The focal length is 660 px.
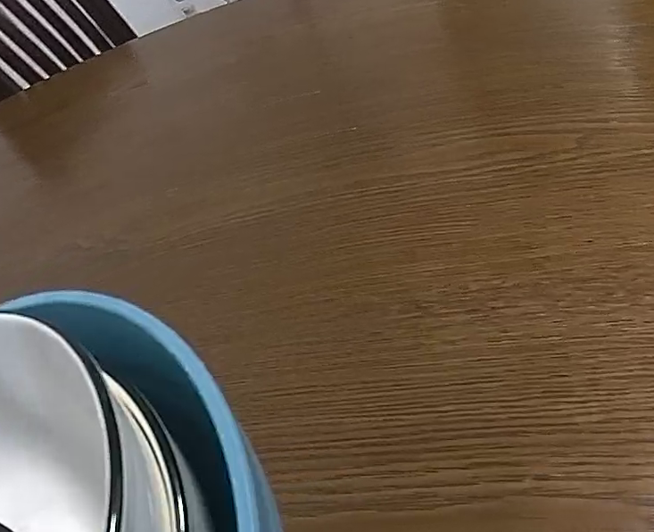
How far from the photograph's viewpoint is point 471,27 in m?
0.49

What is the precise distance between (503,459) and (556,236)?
127 millimetres

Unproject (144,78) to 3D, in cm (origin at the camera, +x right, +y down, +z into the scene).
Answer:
(-17.2, -19.7, 64.0)

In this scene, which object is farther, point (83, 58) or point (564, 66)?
point (83, 58)

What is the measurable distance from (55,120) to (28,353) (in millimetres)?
601

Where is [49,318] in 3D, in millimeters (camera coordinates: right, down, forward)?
(-69, 12, 157)

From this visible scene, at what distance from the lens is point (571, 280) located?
1.028 feet

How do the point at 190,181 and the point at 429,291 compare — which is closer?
the point at 429,291

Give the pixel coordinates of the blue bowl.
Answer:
(235, 490)

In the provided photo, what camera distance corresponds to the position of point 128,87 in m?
0.64

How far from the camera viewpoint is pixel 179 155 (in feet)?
1.68

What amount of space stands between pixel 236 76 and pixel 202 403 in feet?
1.58

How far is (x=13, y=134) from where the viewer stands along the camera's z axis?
0.70 meters

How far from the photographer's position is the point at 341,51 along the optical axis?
0.53 meters

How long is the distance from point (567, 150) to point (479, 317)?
0.427ft

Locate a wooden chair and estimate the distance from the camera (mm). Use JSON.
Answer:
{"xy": [12, 17], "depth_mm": 977}

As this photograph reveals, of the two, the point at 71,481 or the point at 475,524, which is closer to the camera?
the point at 71,481

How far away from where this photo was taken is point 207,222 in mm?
439

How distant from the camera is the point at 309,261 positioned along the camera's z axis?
0.38 m
